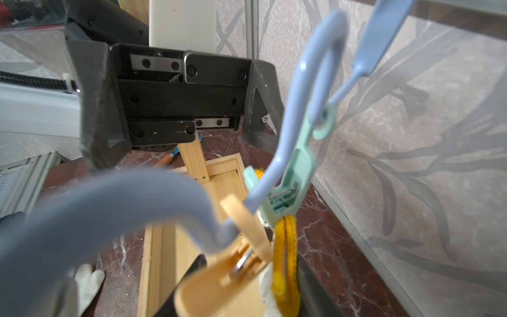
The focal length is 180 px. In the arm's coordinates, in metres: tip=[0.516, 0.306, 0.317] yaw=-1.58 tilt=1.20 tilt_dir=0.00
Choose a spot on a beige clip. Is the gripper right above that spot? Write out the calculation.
Beige clip: at (212, 286)
Where the gripper would land: (254, 311)
Offset right in the picture ≈ -0.013 m
Offset up in the picture ≈ -0.015 m, after correcting for the viewing angle (in raw pixels, the point is above the landing spot)
Picture right, in the arm's axes = (cos(yaw), sin(yaw)) = (cos(-1.58), sin(-1.58)) = (-0.009, -1.000)
Picture up, in the arm's axes = (-sin(yaw), cos(yaw)) = (1.000, -0.009)
Move = offset right × picture right + offset up × picture up = -0.013 × (-0.009, -1.000) + (-0.015) × (1.000, -0.009) = (-0.015, 0.013) m
Goal = tip + move = (0.516, 0.306) + (-0.015, 0.013) = (0.501, 0.319) m
Distance to move = √((-0.015)² + 0.013²) = 0.01985 m
Lined up (within 0.02 m)? 0.01985 < 0.02, so yes
